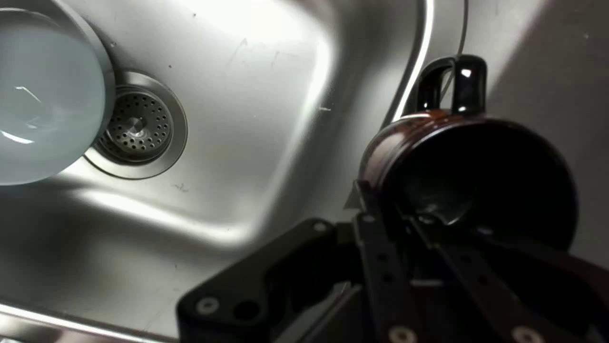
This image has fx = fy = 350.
The pale bowl at x=47, y=105 lies at roughly 35 centimeters from the camera.
Looking at the drain strainer at x=140, y=119 and point x=289, y=254, what sits nearer the lens is point x=289, y=254.
In this image, the depth of point x=507, y=315 is roughly 7 centimeters.
The nearer to the camera, of point x=181, y=226 and point x=148, y=291, is point x=148, y=291.
Point x=434, y=235 has a depth from the camera of 12 centimeters.
Relative to the camera, point x=3, y=148 sits at a depth of 34 centimeters.
As the crow flies, the pale bowl at x=47, y=105 to the drain strainer at x=140, y=119 is 9 centimeters.
